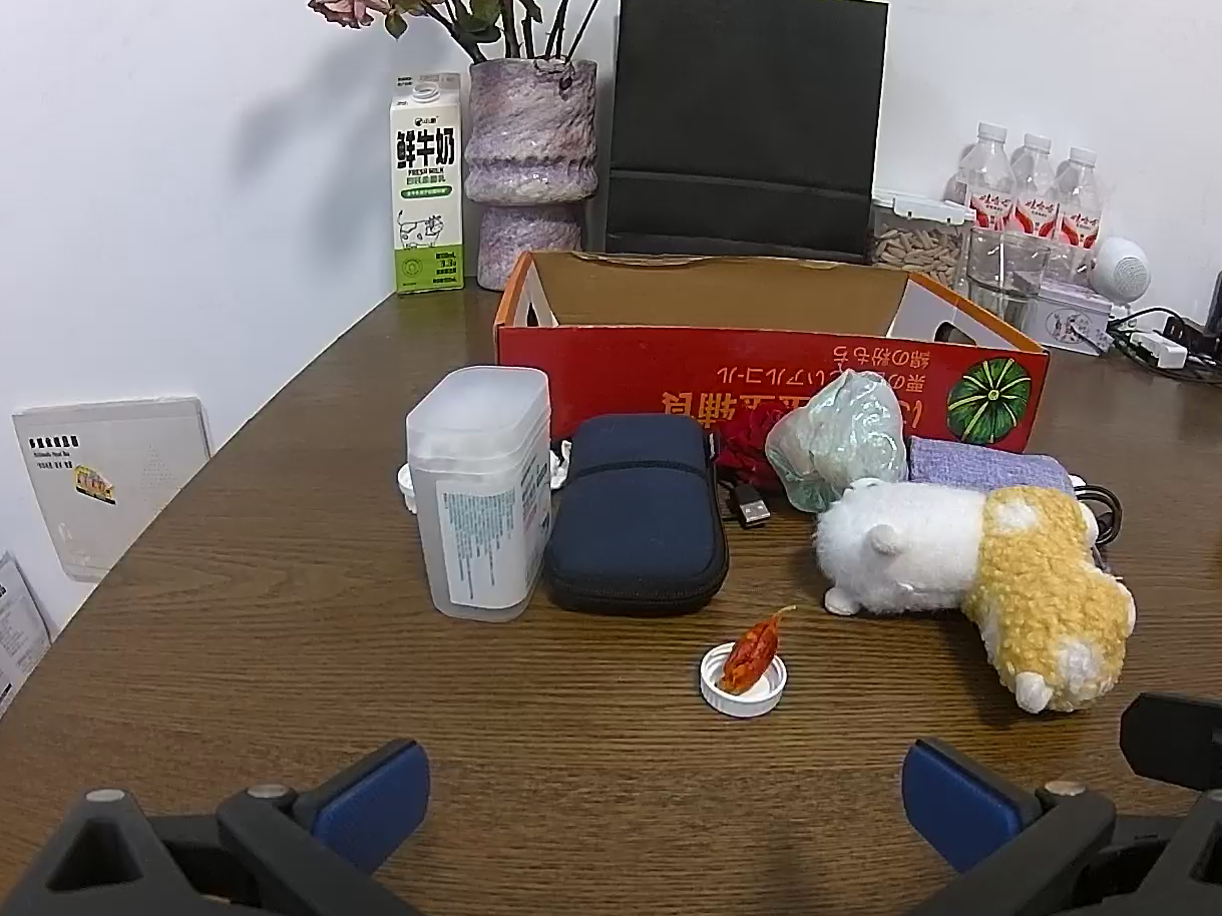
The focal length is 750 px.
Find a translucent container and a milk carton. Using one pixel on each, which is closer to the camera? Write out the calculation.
Translucent container: pixel (481, 434), depth ≈ 25.1 cm
Milk carton: pixel (425, 113), depth ≈ 61.7 cm
Compare the depths: 25.1 < 61.7
Answer: translucent container
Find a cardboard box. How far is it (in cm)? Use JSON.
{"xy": [682, 335], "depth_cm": 37.9}
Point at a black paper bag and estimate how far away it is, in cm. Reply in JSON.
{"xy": [749, 95], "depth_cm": 60.6}
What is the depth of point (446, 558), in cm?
27.2
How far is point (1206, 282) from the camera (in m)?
0.775
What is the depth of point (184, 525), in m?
0.336
